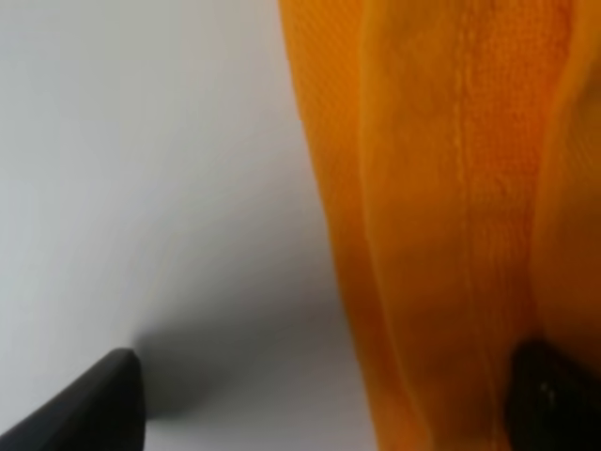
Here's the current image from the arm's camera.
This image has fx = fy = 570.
Question: How far off is the towel seen at column 451, row 215 from whoever took this picture (meters)?
Answer: 0.111

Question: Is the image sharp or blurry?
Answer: Somewhat blurry

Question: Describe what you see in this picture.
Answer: A folded piece of orange fabric lies on a pale, smooth surface, with dark gripper tips showing at the bottom edge.

Question: Point column 219, row 357 from the towel seen at column 451, row 215, distance (meters)?
Answer: 0.058

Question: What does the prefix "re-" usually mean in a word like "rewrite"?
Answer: It usually means "again", so to rewrite is to write again.

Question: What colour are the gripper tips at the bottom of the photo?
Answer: Black

